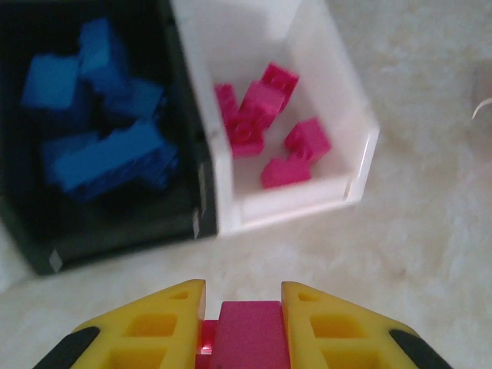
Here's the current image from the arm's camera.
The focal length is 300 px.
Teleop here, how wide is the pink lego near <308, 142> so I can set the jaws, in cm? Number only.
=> 3.3
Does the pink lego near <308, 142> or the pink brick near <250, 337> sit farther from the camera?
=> pink lego
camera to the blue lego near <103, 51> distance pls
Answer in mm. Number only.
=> 203
